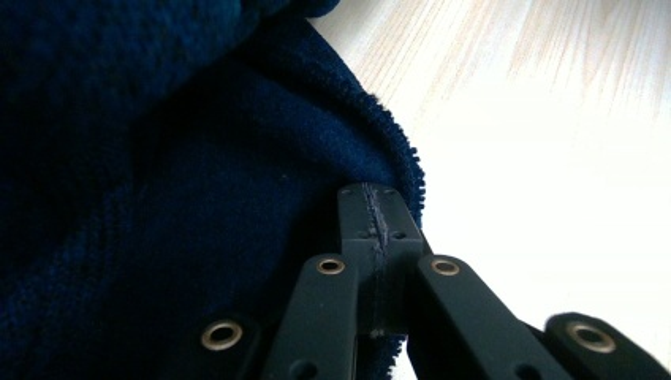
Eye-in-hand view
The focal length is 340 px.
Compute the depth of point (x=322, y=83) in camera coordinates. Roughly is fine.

Approximately 109 mm.

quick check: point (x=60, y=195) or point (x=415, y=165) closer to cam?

Point (x=60, y=195).

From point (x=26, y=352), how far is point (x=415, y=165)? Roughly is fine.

Approximately 109 mm.

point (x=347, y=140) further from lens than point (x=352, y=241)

Yes.

